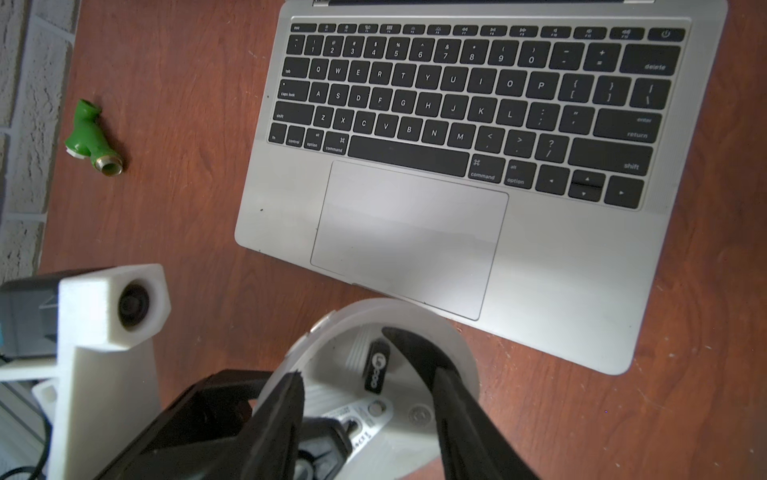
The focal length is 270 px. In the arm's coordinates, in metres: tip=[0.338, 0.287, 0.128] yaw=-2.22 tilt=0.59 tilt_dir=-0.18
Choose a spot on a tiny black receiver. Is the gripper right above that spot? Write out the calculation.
Tiny black receiver: pixel (377, 366)
Going straight down, the gripper lands at: (373, 385)
Error right in the picture ~ 0.002 m
Error up in the picture ~ 0.006 m
Picture right, in the arm's axes = (cos(yaw), sin(yaw)) = (cos(-2.22), sin(-2.22)) = (-0.605, -0.797)
Picture up, in the arm's axes = (-sin(yaw), cos(yaw)) = (0.797, -0.605)
Move = error right * picture right + error up * picture up = 0.002 * (-0.605, -0.797) + 0.006 * (0.797, -0.605) = (0.004, -0.005) m
New position = tip + move = (0.338, 0.287) + (0.004, -0.005) = (0.342, 0.282) m
Length of the move = sqrt(0.004**2 + (-0.005)**2) = 0.006 m
Lined up (within 0.02 m)? 0.006 < 0.02, so yes
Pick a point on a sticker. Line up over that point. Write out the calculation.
Sticker: pixel (360, 419)
Going straight down, the gripper lands at: (373, 385)
Error right in the picture ~ -0.006 m
Error up in the picture ~ -0.015 m
Picture right, in the arm's axes = (cos(yaw), sin(yaw)) = (cos(-2.22), sin(-2.22)) = (-0.605, -0.797)
Picture up, in the arm's axes = (-sin(yaw), cos(yaw)) = (0.797, -0.605)
Move = error right * picture right + error up * picture up = -0.006 * (-0.605, -0.797) + (-0.015) * (0.797, -0.605) = (-0.008, 0.014) m
New position = tip + move = (0.338, 0.287) + (-0.008, 0.014) = (0.330, 0.301) m
Length of the move = sqrt((-0.008)**2 + 0.014**2) = 0.016 m
Lined up before moving (within 0.02 m)? 0.016 < 0.02, so yes
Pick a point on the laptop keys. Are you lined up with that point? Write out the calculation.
Laptop keys: pixel (456, 104)
Going straight down, the gripper lands at: (373, 385)
Error right in the picture ~ 0.031 m
Error up in the picture ~ 0.146 m
Picture right, in the arm's axes = (cos(yaw), sin(yaw)) = (cos(-2.22), sin(-2.22)) = (-0.605, -0.797)
Picture up, in the arm's axes = (-sin(yaw), cos(yaw)) = (0.797, -0.605)
Move = error right * picture right + error up * picture up = 0.031 * (-0.605, -0.797) + 0.146 * (0.797, -0.605) = (0.098, -0.113) m
New position = tip + move = (0.338, 0.287) + (0.098, -0.113) = (0.436, 0.174) m
Length of the move = sqrt(0.098**2 + (-0.113)**2) = 0.150 m
Lined up (within 0.02 m)? 0.150 >= 0.02, so no
